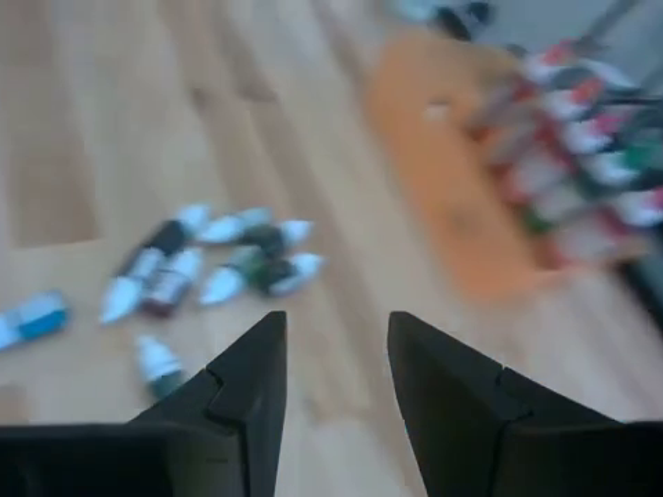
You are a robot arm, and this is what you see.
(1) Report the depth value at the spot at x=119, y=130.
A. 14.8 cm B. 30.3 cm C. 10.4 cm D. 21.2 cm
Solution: B
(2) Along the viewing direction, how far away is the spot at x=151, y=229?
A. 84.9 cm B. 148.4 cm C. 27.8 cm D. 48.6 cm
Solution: C
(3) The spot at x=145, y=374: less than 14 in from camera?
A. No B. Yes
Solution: B
